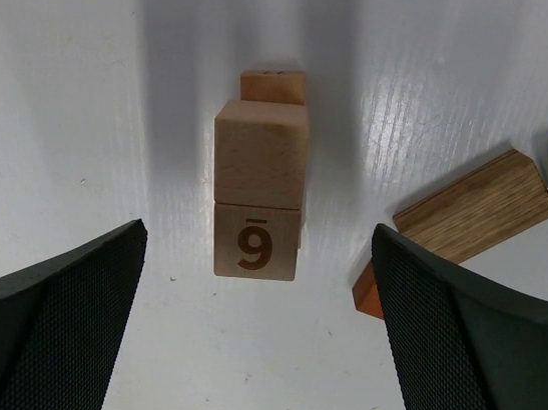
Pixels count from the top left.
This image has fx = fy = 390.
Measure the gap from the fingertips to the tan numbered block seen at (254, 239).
About 0.5 in.
